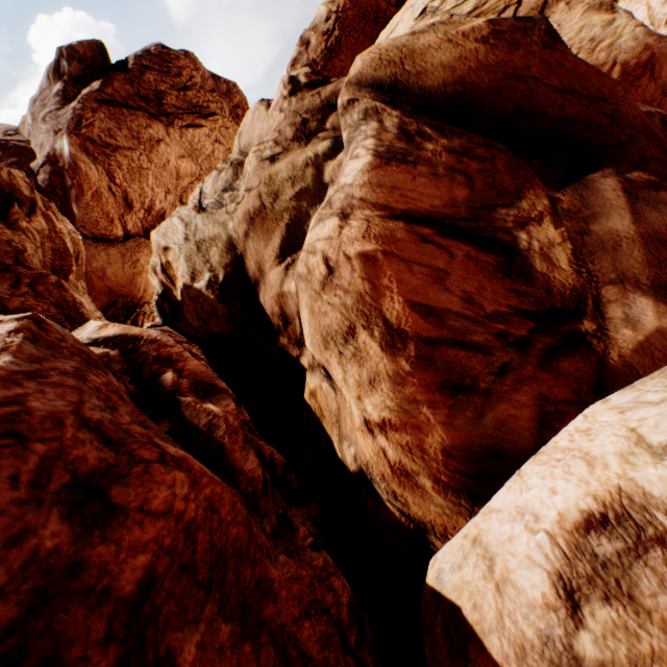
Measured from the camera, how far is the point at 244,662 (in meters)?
2.83

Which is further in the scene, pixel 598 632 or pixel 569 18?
pixel 569 18

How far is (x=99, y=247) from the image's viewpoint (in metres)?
23.6

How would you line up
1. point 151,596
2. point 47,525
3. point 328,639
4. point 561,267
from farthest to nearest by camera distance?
point 561,267 → point 328,639 → point 151,596 → point 47,525

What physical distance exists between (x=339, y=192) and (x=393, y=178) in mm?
1061

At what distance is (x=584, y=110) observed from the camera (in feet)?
21.8

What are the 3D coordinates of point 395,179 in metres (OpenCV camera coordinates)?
(1.11, -2.76, 5.99)

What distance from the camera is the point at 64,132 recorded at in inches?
872

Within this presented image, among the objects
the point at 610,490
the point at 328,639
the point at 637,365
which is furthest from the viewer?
the point at 637,365

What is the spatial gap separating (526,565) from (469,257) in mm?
4375

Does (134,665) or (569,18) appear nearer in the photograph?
(134,665)

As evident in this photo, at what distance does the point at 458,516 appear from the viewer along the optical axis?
466 cm

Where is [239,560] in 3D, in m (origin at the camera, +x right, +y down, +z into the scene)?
(-0.93, 2.23, 3.28)

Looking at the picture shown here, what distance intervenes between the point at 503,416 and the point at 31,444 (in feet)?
16.9

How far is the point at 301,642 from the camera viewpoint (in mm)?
3395

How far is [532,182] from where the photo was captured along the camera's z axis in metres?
6.33

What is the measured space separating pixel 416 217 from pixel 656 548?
16.3 ft

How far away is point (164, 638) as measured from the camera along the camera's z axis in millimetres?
2174

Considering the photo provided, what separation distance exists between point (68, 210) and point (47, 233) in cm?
1798

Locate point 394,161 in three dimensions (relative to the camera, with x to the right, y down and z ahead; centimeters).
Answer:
(113, -320, 620)

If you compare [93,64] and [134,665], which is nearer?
[134,665]

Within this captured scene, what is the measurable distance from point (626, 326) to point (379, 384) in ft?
13.0

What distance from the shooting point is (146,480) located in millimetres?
2646
